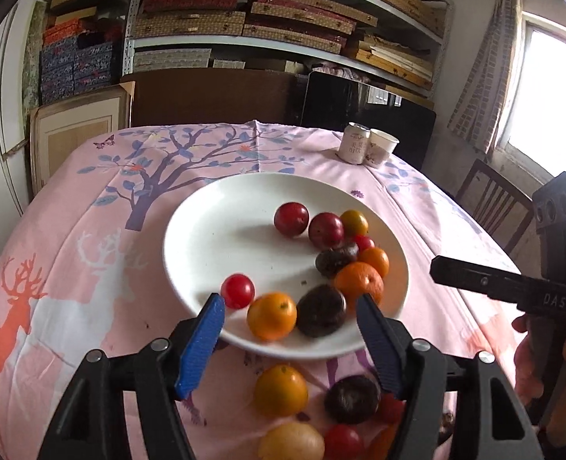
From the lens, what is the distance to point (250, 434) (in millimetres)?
121

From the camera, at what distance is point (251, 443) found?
0.379 feet

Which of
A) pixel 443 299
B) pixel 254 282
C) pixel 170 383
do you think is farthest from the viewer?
pixel 443 299

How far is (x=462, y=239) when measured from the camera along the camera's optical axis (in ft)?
1.20

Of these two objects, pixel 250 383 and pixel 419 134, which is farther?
pixel 419 134

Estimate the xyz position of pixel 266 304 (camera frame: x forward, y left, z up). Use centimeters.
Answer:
(16.1, 1.1, -5.1)

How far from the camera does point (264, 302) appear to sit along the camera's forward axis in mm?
163

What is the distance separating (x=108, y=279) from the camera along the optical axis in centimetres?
19.2

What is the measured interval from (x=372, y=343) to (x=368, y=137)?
1.703 feet

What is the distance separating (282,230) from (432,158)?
1.67 m

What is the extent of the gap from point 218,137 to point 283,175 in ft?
0.88

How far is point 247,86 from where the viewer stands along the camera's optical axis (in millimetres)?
1030

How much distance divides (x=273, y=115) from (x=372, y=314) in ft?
4.05

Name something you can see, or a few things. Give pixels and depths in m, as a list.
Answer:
- plate [184,229]: 0.235 m

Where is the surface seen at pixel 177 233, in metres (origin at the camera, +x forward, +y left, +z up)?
(0.222, 0.104, -0.003)

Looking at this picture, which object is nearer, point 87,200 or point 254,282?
point 254,282

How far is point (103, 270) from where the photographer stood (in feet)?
0.65

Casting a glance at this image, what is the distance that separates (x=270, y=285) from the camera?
0.23 m
